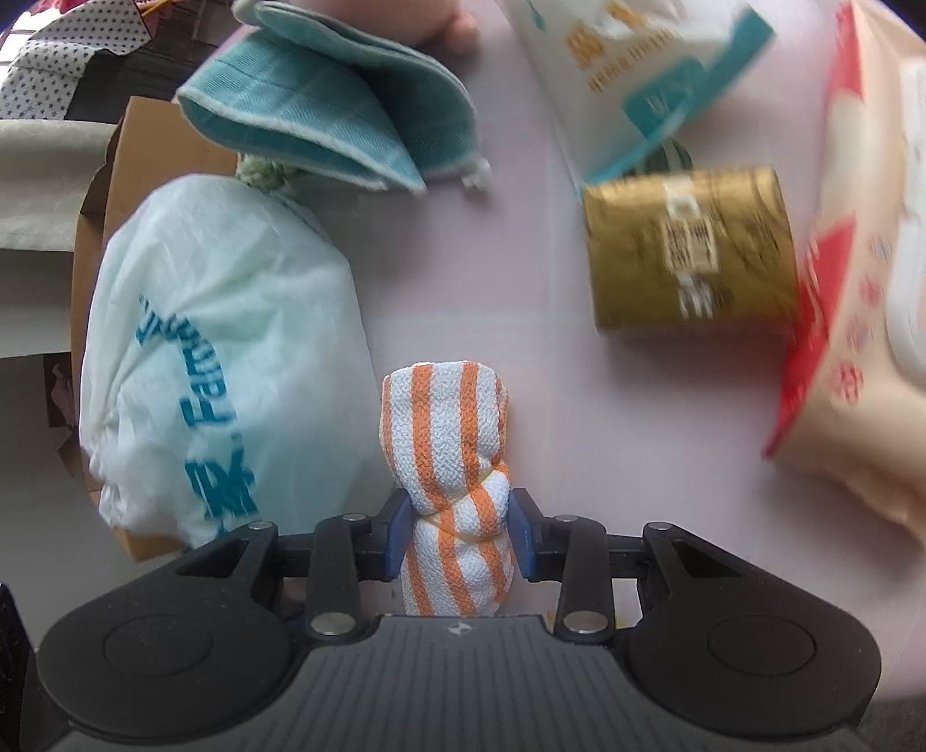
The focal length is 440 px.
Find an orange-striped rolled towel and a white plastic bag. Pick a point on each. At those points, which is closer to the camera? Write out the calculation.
Orange-striped rolled towel: pixel (449, 463), depth ~ 13.1 cm
White plastic bag: pixel (220, 347), depth ~ 17.5 cm
Depths: 13.1 < 17.5
Answer: orange-striped rolled towel
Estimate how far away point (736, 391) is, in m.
0.149
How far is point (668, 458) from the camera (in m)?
0.165
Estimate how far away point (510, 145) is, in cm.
18.8
